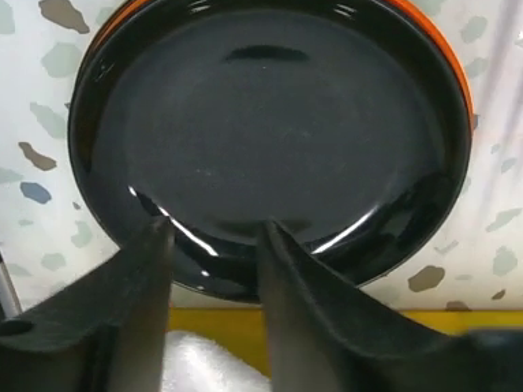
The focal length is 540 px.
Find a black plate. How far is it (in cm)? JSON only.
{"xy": [256, 96], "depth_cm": 20.2}
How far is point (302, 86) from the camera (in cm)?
19.8
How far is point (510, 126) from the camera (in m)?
0.22
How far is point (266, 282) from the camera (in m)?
0.11
